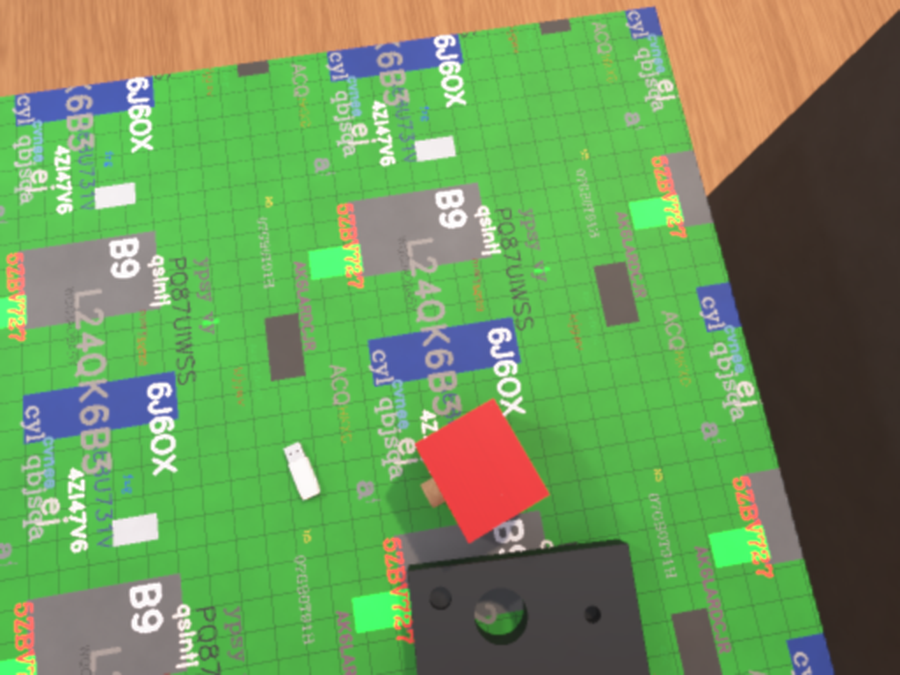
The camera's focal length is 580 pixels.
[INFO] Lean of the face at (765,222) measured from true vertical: 0°
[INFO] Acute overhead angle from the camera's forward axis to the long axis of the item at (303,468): 28°
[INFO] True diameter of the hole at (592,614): 0.011 m
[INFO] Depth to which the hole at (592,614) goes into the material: 0.011 m
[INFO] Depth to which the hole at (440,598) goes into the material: 0.008 m
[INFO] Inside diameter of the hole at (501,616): 0.036 m
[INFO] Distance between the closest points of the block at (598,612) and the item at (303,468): 0.082 m
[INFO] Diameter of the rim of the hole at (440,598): 0.015 m
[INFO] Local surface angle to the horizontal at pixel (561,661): 0°
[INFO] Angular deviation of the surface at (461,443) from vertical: 90°
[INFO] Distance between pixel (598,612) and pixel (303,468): 0.229 m
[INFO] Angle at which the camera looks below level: 79°
